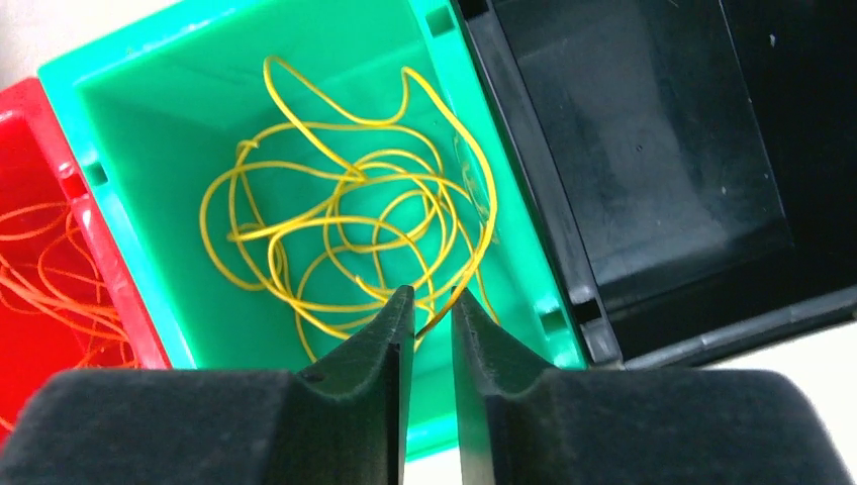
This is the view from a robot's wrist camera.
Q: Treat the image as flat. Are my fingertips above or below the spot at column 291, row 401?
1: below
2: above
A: 2
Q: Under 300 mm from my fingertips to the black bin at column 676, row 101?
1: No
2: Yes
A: 2
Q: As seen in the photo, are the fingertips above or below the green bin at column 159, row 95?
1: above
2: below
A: 2
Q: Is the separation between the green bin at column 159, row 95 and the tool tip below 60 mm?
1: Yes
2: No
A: 2
